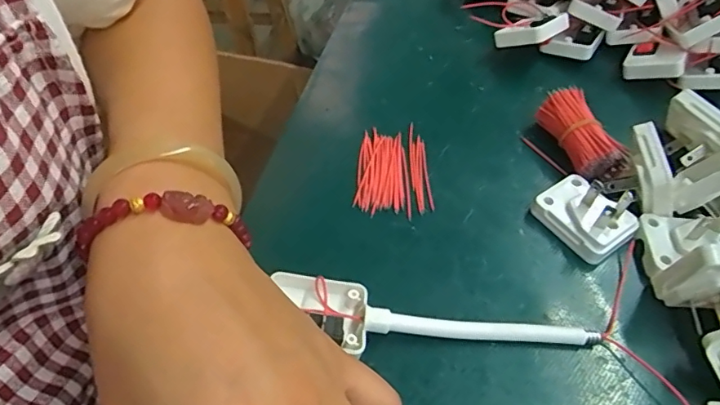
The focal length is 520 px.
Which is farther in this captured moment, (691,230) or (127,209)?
(691,230)

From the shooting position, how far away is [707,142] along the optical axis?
0.984ft

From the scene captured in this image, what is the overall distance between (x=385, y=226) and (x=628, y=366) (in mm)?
135

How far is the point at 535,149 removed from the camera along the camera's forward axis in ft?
1.07

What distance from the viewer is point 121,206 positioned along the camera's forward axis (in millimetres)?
175

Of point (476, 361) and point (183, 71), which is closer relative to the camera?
point (476, 361)

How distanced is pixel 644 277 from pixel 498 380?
101mm

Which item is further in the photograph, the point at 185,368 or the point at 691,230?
the point at 691,230

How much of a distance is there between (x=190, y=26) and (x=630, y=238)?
0.896 feet

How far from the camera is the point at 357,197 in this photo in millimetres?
298

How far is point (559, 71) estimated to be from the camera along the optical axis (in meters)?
0.38

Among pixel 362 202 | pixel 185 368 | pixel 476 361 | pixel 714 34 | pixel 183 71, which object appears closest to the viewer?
pixel 185 368

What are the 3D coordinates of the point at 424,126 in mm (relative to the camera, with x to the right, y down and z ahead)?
(42, -49, 335)

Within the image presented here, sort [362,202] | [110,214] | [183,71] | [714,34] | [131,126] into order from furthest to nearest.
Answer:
[714,34] > [362,202] > [183,71] > [131,126] > [110,214]

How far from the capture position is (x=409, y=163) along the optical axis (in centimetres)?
31.7

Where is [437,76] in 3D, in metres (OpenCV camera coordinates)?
(0.056, -0.091, 0.371)

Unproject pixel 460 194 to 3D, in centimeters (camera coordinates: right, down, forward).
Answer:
(5.9, -0.5, 30.3)

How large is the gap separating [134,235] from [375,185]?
0.15 m

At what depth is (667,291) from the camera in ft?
0.83

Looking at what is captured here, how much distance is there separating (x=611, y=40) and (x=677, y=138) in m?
0.10

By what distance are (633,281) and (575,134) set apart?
91mm

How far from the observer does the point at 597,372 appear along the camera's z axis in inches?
9.37

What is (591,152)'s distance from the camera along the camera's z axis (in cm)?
30.0
